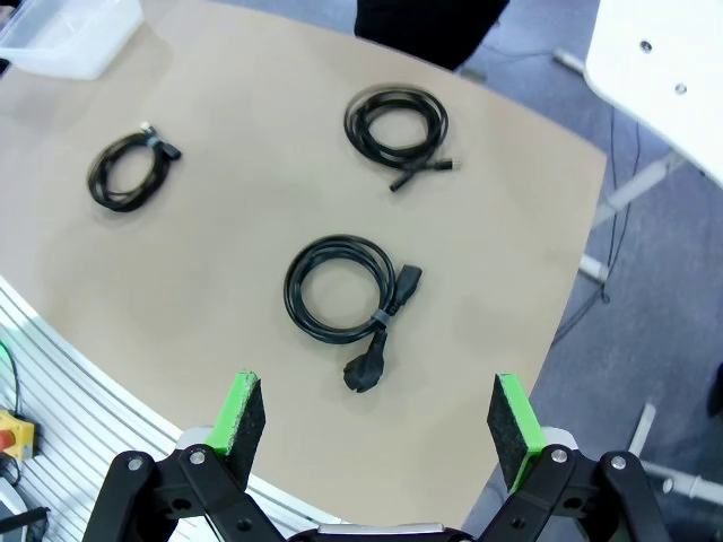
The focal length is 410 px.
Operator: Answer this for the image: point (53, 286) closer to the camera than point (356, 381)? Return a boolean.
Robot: False
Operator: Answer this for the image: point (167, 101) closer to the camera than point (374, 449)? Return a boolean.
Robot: False
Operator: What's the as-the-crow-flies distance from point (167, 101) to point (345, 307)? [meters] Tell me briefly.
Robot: The Euclidean distance from point (167, 101) to point (345, 307) measures 0.42 m.
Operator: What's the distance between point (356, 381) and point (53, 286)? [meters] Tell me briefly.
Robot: From point (356, 381) to point (53, 286) it is 0.45 m.
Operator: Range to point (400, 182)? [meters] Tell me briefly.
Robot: Point (400, 182) sits 0.49 m from the camera.
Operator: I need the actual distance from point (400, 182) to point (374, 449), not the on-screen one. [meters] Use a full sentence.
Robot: Measured in 3D, the distance from point (400, 182) to point (374, 449) is 0.31 m.
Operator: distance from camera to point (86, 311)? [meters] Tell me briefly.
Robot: Point (86, 311) has a depth from the camera of 0.47 m.
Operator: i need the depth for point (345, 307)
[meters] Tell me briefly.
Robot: From the lens, point (345, 307) is about 0.47 m away.
